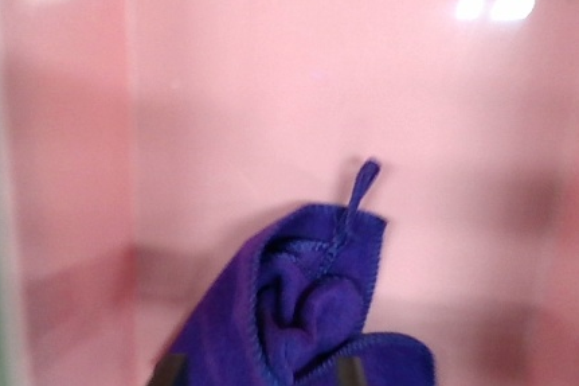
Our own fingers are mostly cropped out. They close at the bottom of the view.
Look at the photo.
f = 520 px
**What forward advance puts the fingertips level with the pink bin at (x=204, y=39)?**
9.7 centimetres

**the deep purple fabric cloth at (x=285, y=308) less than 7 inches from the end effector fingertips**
yes

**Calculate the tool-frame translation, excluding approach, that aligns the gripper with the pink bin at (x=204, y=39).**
left: 3.3 centimetres / up: 12.3 centimetres

